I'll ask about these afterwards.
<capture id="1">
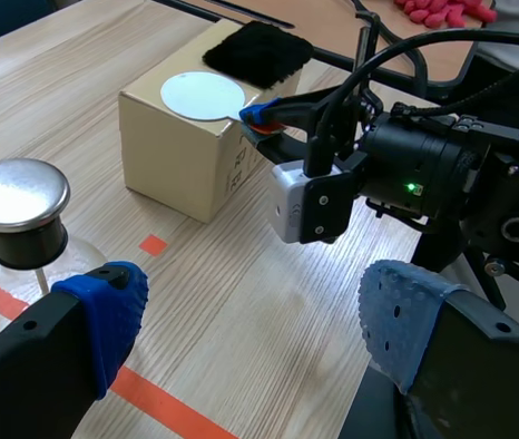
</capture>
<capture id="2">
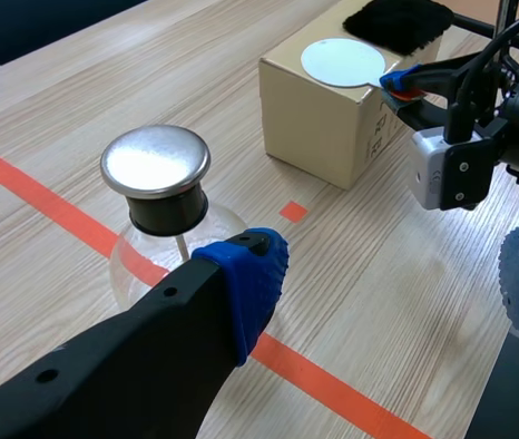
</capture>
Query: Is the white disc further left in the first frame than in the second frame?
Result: yes
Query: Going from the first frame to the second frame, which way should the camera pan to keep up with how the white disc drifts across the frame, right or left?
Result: right
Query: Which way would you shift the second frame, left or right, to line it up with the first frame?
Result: left
